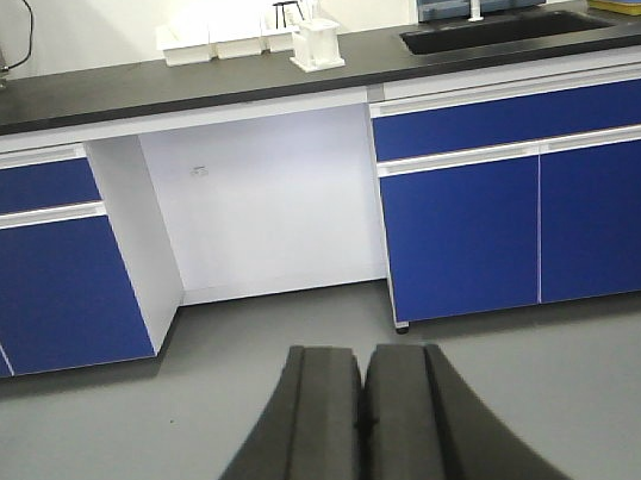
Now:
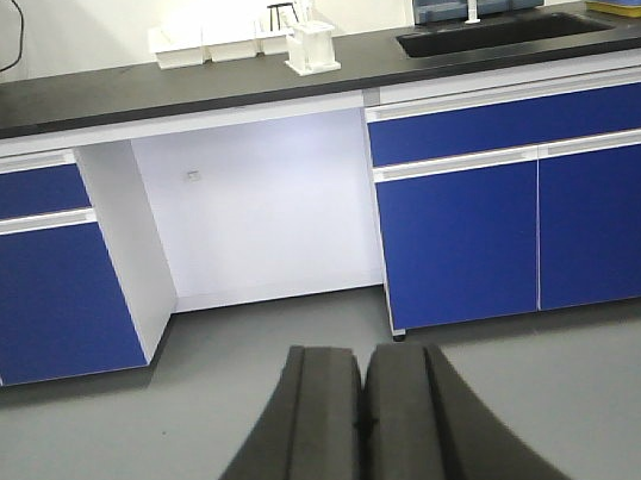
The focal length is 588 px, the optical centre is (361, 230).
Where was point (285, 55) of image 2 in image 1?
[291, 52]
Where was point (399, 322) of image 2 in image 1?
[402, 315]
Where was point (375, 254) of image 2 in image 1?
[379, 248]
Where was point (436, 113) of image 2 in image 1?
[439, 109]
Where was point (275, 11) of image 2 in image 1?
[281, 9]
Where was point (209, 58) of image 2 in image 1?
[215, 56]
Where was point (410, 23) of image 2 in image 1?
[414, 20]
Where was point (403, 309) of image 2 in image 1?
[406, 302]
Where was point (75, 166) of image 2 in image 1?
[85, 160]
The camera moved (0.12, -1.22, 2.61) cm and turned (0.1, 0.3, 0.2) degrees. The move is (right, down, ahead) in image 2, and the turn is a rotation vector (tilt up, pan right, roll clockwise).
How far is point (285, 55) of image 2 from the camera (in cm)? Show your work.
Same point in image 1: (291, 52)
Lens distortion: small
Corrected for the turn = (291, 52) rotated by (-0.1, -0.3, -0.2) degrees = (287, 53)
Parallax in x = 287 - 285 = 2 px, too small to triangulate
Depth ≈ 170.4 cm
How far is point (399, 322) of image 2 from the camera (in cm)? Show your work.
Same point in image 1: (402, 315)
Lens distortion: small
Corrected for the turn = (402, 315) rotated by (-0.1, -0.3, -0.2) degrees = (399, 316)
Parallax in y = 316 - 322 = -6 px, too small to triangulate
Depth ≈ 156.3 cm
